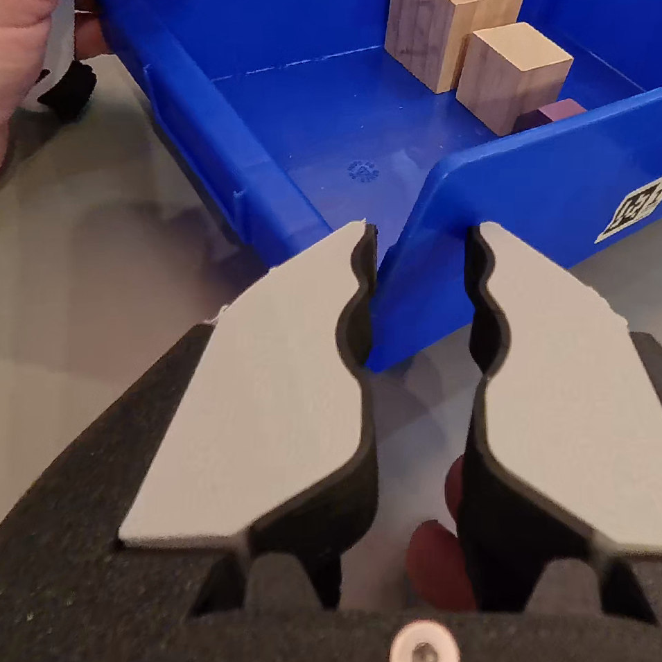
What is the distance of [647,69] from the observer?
0.294 metres

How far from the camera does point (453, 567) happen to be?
0.541 feet

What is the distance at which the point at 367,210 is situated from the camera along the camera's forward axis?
0.235 metres

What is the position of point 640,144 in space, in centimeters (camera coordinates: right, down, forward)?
(9.6, -5.8, 15.4)

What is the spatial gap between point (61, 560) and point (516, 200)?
12.2 centimetres

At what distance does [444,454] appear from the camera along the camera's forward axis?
0.184 meters

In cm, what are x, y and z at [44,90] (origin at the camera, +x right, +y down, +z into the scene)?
(-11.5, -10.1, 24.3)

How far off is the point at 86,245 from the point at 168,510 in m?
0.178

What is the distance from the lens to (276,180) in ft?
0.542

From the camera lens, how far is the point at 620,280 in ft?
0.752

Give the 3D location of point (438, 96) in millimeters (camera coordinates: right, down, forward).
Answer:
(59, -127, 283)

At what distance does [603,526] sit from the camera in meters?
0.062

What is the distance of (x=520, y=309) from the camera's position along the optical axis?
0.306 ft

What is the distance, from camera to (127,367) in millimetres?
198
